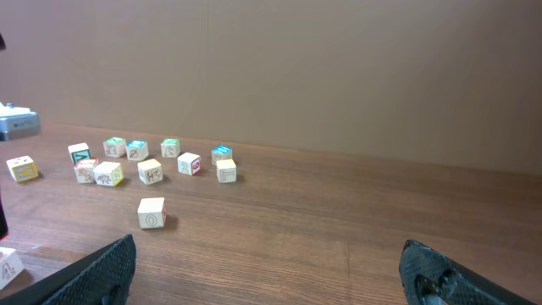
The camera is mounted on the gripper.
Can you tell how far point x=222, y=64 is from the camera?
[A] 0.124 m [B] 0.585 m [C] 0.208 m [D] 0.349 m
[B] 0.585 m
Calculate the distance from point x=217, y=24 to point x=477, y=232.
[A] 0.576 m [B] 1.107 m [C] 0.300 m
[A] 0.576 m
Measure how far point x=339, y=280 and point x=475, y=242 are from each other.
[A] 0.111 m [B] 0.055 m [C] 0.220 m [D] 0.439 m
[C] 0.220 m
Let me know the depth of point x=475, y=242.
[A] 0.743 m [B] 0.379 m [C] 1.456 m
[B] 0.379 m
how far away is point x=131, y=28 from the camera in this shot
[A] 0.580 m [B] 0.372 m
[A] 0.580 m
